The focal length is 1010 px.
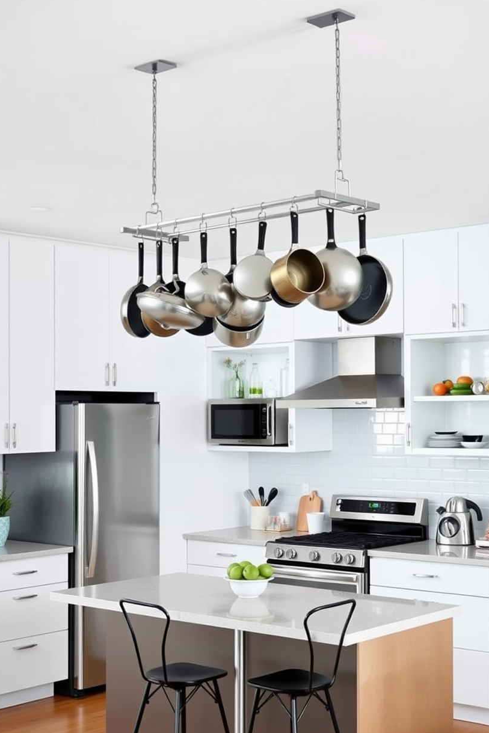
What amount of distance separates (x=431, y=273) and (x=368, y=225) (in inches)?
18.4

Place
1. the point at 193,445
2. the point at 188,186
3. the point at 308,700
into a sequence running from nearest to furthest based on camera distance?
the point at 308,700 < the point at 188,186 < the point at 193,445

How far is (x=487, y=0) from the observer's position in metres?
2.63

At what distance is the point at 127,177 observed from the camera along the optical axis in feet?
15.0

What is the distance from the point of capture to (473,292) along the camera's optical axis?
18.5 ft

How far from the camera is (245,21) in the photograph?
2.78 meters

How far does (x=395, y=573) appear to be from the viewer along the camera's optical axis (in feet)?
18.3

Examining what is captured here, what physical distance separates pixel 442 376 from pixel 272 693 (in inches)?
115

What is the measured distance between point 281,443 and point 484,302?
1.70 meters

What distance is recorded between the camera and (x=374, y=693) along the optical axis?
3.63 meters

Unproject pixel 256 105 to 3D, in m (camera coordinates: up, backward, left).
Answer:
(0.92, -3.55, -0.04)

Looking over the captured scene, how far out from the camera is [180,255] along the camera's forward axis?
657 centimetres

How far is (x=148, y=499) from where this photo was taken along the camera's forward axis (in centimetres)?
625

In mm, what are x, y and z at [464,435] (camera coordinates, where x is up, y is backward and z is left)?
(-410, -5989, -1316)

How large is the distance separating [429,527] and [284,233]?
2016mm

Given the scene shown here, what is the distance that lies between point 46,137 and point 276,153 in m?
0.94

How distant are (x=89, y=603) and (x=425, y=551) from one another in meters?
2.25

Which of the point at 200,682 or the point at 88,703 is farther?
the point at 88,703

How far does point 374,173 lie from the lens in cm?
452

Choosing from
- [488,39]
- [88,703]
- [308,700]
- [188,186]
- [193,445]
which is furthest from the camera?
[193,445]

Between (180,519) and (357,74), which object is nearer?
(357,74)

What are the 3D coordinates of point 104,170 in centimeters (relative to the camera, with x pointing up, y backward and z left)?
(86, -445, 62)

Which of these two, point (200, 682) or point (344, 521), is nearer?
point (200, 682)
